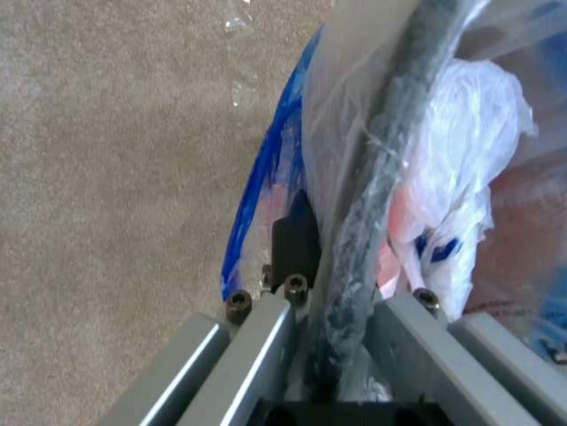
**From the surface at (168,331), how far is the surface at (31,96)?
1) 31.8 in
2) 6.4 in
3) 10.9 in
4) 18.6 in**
3) 10.9 in

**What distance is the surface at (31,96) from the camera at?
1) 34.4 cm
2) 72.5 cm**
1) 34.4 cm

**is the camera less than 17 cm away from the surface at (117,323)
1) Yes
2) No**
2) No

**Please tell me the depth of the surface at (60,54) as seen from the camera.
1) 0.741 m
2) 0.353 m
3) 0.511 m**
2) 0.353 m

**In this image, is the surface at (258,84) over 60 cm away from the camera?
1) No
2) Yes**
1) No

